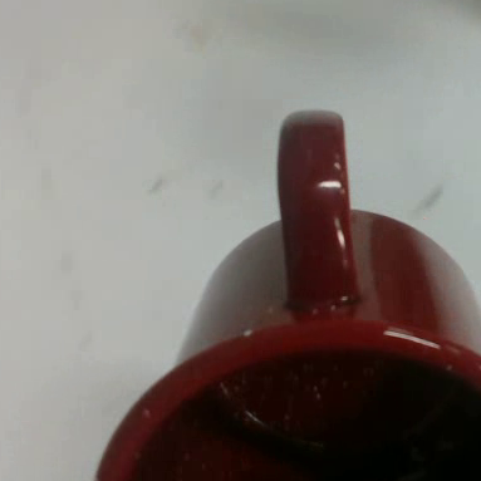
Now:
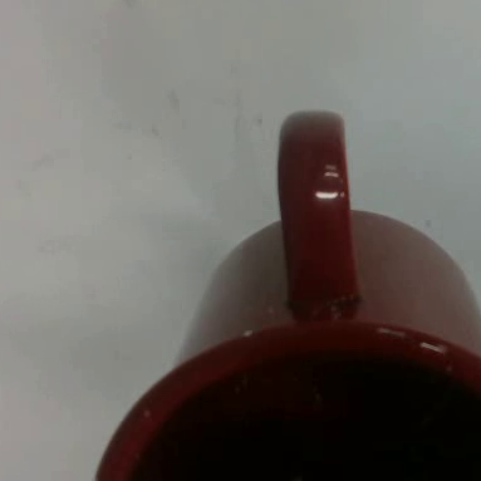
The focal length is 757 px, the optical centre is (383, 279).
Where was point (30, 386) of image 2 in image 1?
out of view
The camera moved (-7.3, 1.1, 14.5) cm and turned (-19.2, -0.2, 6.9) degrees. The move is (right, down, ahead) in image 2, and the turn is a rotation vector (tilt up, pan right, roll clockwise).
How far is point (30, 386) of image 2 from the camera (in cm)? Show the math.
In image 1: out of view, so can't triangulate
Depth by eye ≈ 34.7 cm
